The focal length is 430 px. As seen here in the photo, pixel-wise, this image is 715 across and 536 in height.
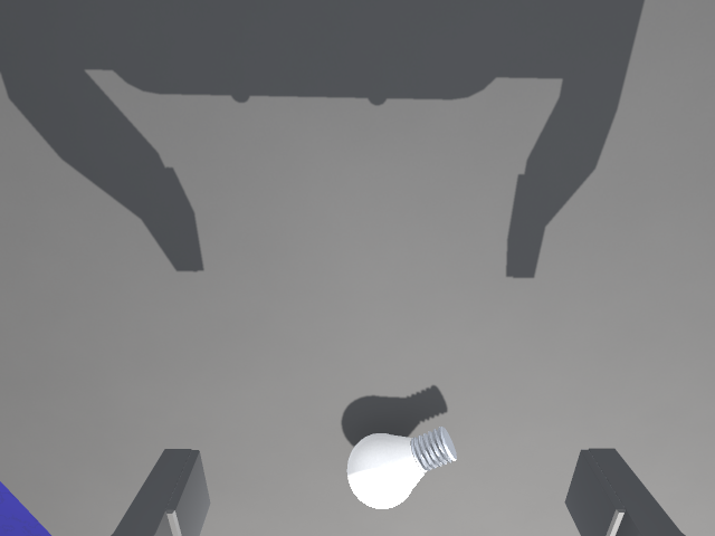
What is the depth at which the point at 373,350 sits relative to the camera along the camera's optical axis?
169 mm

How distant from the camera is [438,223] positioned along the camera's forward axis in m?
0.146

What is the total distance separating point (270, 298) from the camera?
15.9 centimetres

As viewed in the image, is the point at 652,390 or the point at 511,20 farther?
the point at 652,390

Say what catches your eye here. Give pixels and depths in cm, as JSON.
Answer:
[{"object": "bulb", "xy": [396, 465], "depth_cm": 16.6}]

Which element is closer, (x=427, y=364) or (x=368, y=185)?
(x=368, y=185)

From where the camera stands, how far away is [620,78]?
126 millimetres

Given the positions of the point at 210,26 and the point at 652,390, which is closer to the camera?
the point at 210,26

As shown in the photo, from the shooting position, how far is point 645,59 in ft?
0.405

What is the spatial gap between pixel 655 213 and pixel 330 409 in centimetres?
14.2

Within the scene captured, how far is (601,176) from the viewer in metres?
0.138

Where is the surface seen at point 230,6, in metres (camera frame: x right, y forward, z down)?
(-0.035, 0.119, -0.073)

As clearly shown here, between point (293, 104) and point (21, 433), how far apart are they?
0.190 meters

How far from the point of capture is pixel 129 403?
0.598 ft

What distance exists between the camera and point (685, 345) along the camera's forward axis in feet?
0.544

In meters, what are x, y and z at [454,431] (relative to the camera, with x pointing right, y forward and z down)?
(0.042, 0.187, 0.072)

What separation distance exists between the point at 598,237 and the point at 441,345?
6.8 cm
